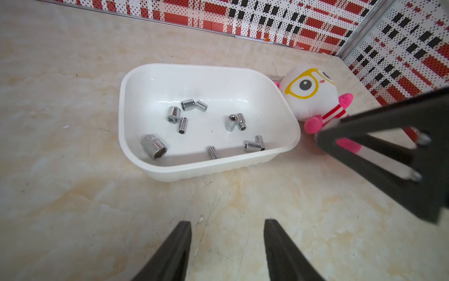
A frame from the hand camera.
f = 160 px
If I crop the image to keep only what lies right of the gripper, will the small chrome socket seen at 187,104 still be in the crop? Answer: no
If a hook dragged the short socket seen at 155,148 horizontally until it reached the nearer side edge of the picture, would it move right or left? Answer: left
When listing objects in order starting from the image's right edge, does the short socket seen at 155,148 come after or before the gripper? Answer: after
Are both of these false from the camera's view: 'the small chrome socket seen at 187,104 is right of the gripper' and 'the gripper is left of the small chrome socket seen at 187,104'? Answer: yes
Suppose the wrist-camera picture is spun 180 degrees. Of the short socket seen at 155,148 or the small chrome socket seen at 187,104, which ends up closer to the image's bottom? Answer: the small chrome socket
